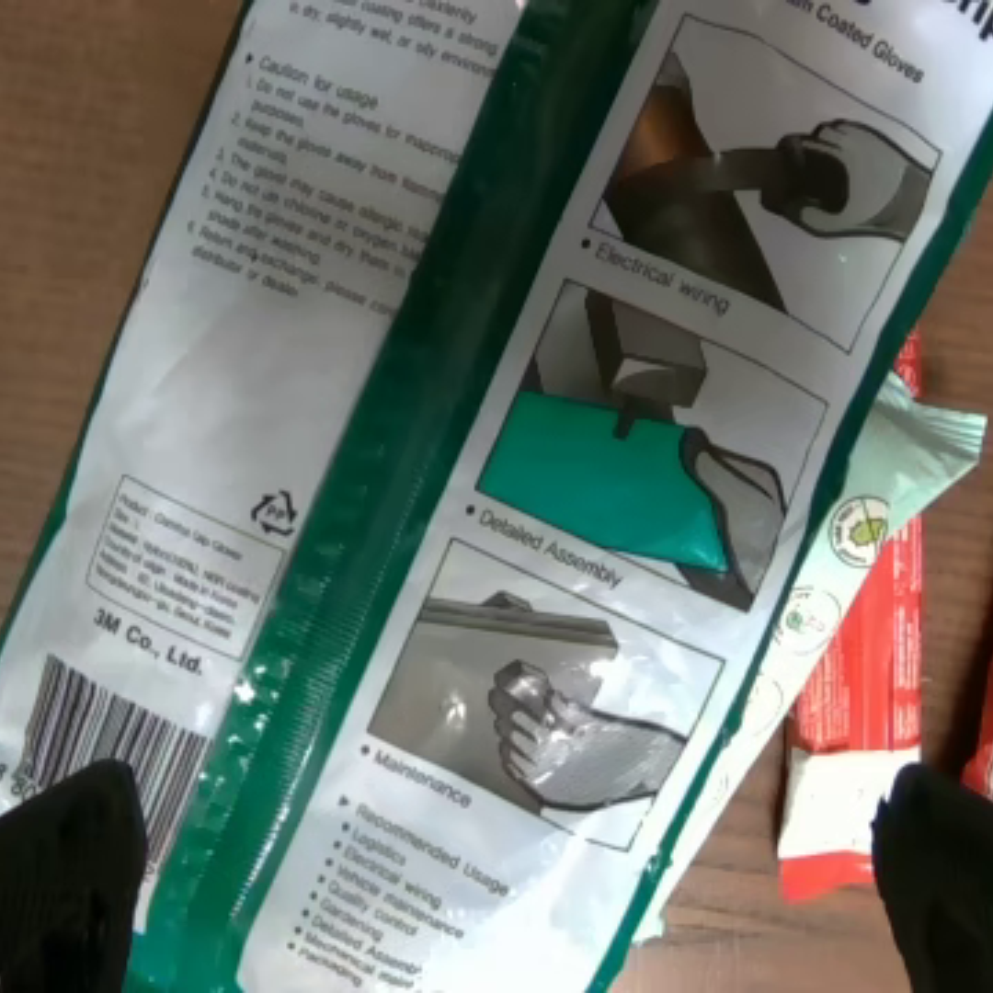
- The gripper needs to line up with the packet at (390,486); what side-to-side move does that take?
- About 1.9 centimetres to the left, I think.
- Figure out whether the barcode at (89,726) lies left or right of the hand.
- For the barcode at (89,726), it's left.
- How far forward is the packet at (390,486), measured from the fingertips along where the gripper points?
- The packet at (390,486) is 6.8 centimetres ahead.
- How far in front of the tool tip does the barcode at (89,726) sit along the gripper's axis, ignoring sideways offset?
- Roughly 5.9 centimetres ahead of the tips.
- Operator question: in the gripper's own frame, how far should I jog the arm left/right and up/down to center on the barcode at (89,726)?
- Move 7.6 centimetres to the left and 3.9 centimetres down.
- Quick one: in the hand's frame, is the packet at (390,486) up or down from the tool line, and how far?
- 0.6 centimetres up relative to the gripper axis.
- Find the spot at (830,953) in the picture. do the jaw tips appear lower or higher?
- The jaw tips are higher in the picture.
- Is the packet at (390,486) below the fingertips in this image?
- No.
